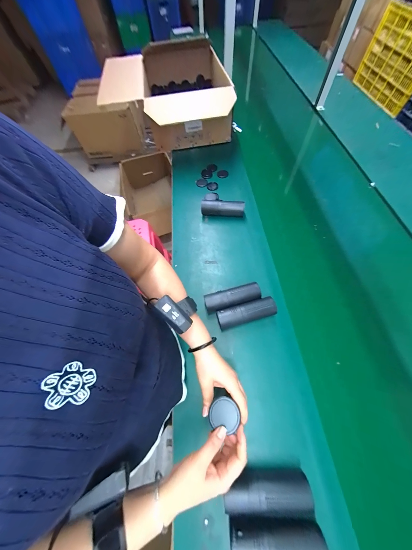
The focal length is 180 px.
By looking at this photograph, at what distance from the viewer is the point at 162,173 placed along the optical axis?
5.543 feet

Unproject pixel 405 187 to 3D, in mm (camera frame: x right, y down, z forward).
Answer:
(872, -383, 803)

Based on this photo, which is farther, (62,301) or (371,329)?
(371,329)

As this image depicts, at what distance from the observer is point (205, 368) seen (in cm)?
33.2

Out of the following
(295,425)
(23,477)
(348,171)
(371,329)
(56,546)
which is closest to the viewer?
(23,477)

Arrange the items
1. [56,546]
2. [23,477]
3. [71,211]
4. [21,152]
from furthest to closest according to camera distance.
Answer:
[56,546] > [71,211] > [21,152] > [23,477]

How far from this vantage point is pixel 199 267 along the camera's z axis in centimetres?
63.5

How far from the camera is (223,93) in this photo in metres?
0.725

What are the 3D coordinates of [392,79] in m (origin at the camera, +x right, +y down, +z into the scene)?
(1.484, -1.560, 1.464)

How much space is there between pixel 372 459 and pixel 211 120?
1290 mm

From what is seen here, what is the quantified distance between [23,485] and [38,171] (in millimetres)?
240

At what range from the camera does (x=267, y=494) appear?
34.4 cm

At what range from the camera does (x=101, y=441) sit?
0.168m

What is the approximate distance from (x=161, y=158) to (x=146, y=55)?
62.0cm

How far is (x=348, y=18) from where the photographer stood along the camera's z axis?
95.7 centimetres

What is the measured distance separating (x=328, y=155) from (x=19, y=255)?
56.28 inches

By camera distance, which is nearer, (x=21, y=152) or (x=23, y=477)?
(x=23, y=477)

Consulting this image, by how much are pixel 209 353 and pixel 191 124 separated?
39.52 inches

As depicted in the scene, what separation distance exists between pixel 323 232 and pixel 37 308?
2.583ft

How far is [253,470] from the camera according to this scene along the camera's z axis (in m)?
0.377

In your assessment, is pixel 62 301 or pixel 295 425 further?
pixel 295 425

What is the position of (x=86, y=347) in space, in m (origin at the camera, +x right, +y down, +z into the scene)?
(-0.106, 0.064, 0.163)

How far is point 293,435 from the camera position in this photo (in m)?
0.394
